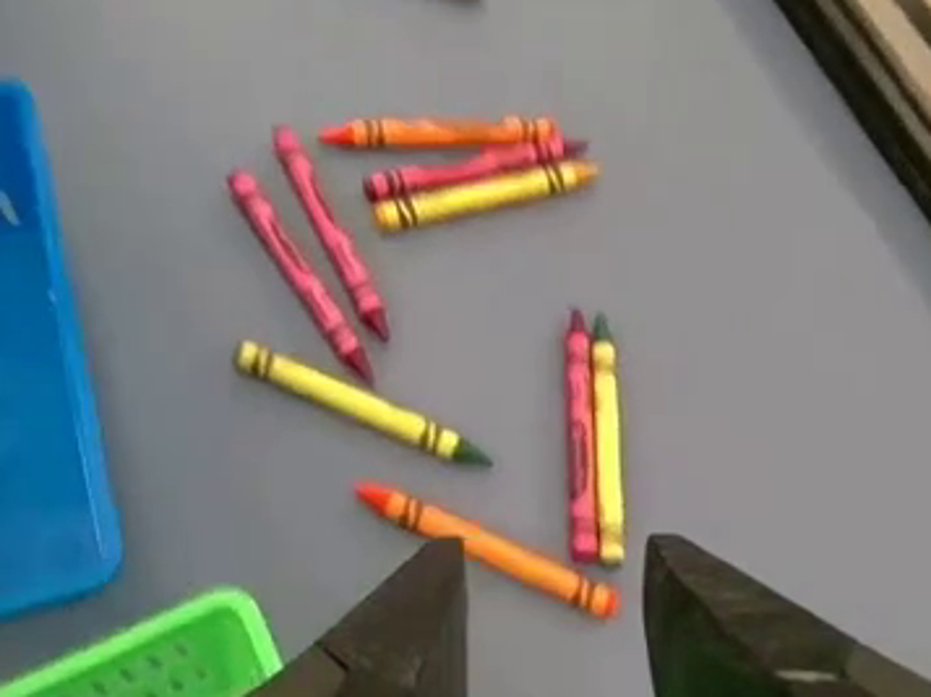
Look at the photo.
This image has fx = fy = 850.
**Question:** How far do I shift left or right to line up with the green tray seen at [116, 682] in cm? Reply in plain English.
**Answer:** For the fingers to line up with the green tray seen at [116, 682], the hand should shift 10.1 cm left.

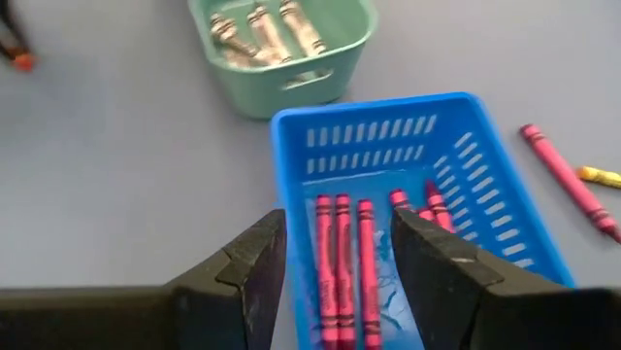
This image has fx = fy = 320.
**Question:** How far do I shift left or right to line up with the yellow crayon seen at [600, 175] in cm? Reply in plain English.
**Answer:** For the fingers to line up with the yellow crayon seen at [600, 175], the hand should shift 18.1 cm right.

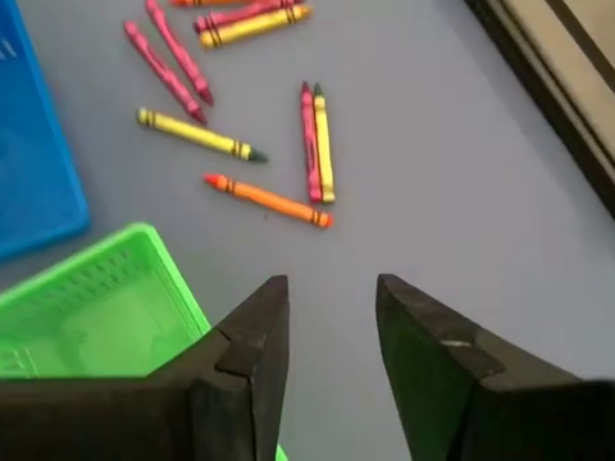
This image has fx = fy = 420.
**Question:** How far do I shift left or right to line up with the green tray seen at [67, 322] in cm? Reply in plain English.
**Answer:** For the fingers to line up with the green tray seen at [67, 322], the hand should shift 14.6 cm left.

